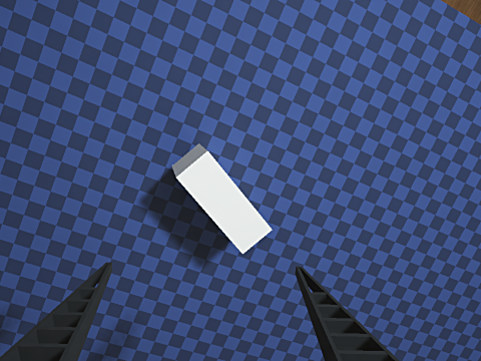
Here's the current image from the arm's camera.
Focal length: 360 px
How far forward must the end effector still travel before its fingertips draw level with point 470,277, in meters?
0.15 m
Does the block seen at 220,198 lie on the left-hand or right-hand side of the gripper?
right
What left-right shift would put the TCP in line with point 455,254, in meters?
0.24 m right
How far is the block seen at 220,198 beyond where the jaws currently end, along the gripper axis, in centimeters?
8 cm
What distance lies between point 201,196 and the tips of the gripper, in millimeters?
82 mm
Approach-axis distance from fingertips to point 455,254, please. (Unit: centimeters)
15 cm
